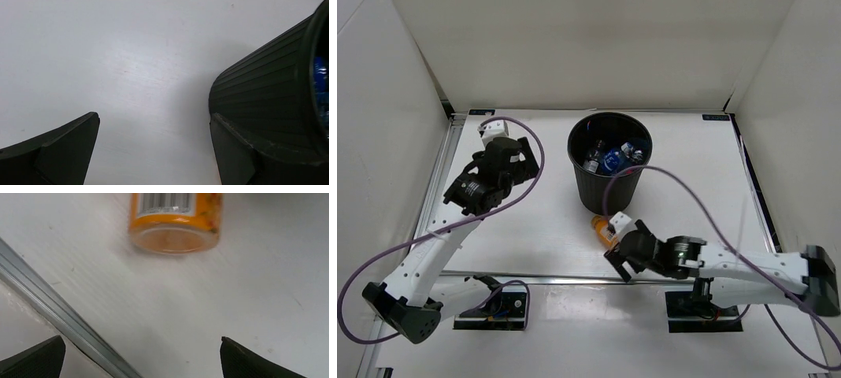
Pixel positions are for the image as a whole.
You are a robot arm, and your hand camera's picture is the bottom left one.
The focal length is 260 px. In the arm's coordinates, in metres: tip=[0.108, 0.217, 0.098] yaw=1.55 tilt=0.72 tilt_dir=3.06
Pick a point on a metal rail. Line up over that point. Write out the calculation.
Metal rail: at (72, 331)
Where the gripper would land: (140, 317)
Offset right in the image ≈ -0.060 m
Offset up in the image ≈ -0.012 m
Image right, in the arm's axes = (cos(yaw), sin(yaw)) = (cos(1.55), sin(1.55)) = (0.021, 1.000)
Image up, in the arm's axes = (-sin(yaw), cos(yaw)) = (-1.000, 0.021)
Move = offset right × image right + offset up × image up = -0.060 × (0.021, 1.000) + (-0.012) × (-1.000, 0.021) = (0.011, -0.060) m
New position = tip + move = (0.108, 0.217) + (0.011, -0.060) = (0.119, 0.157) m
Distance to move = √(0.011² + (-0.060)²) = 0.061 m
Already lined up (within 0.02 m)? 0.061 ≥ 0.02, so no
